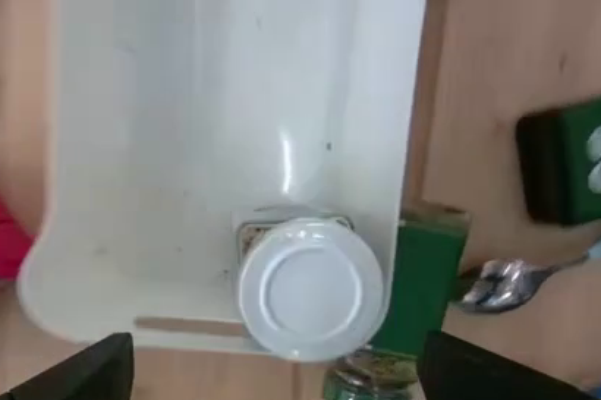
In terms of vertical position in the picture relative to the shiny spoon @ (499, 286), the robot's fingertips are further down.
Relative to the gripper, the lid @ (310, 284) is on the right.
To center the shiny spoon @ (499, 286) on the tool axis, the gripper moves 0.127 meters to the right and 0.038 meters down.
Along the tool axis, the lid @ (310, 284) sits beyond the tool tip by 0.037 meters.
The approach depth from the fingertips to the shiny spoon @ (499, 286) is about 0.132 meters.
